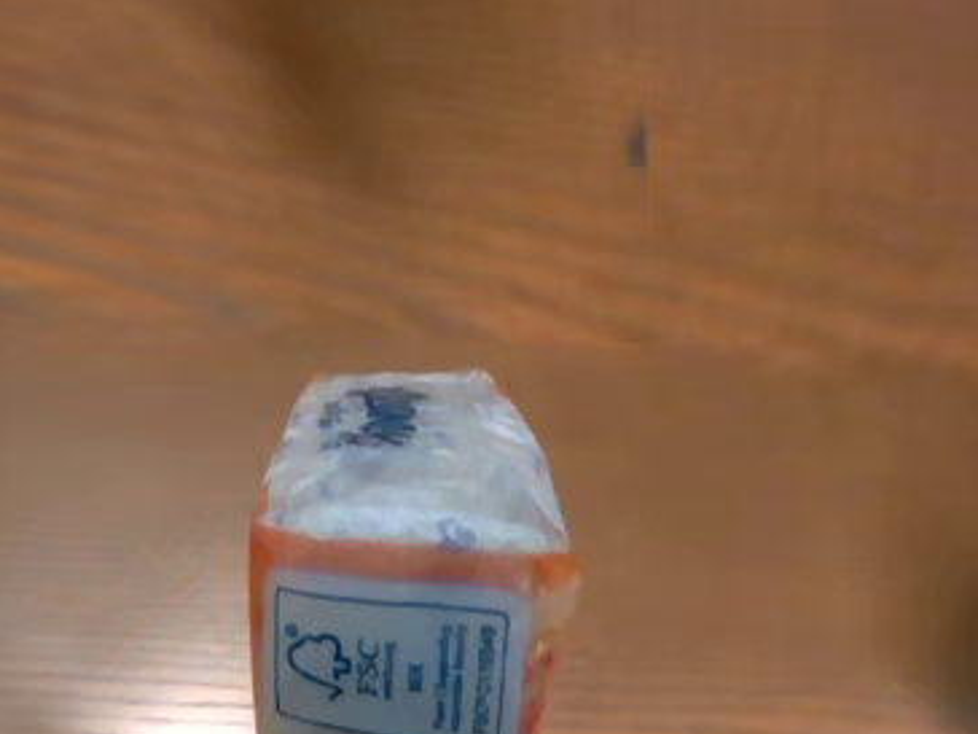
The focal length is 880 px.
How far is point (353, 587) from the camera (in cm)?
6.2
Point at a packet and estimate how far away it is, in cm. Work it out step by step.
Position in the image: (415, 571)
Edges: (253, 666), (549, 666)
Span in the image = 549 - 253 = 296 px
Actual span ~ 2.2 cm
Distance = focal length * actual span / span in the image = 880 * 2.2 / 296 = 6.5 cm
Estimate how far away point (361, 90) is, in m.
0.327
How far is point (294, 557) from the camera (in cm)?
6.3
